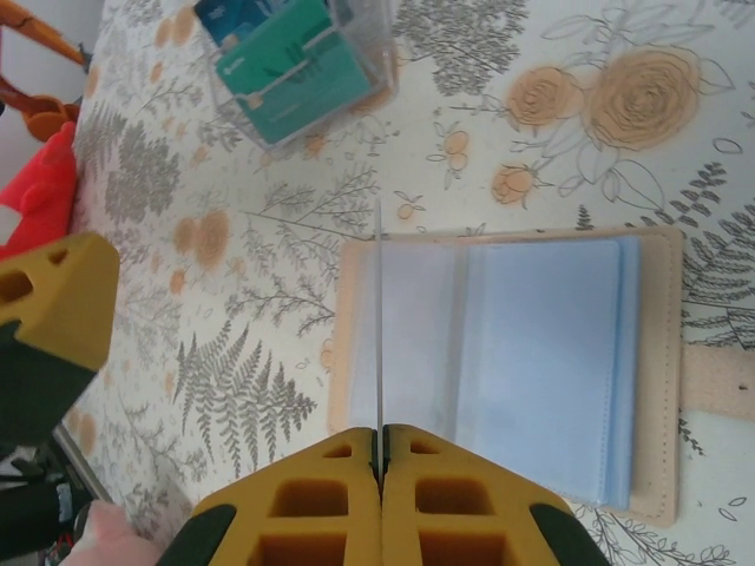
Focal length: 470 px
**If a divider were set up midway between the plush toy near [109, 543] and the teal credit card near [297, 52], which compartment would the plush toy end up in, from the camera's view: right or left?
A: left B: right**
A: left

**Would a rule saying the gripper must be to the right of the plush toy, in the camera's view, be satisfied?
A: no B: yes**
B: yes

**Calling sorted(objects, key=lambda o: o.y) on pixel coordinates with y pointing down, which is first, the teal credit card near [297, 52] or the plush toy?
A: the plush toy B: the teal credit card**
B: the teal credit card

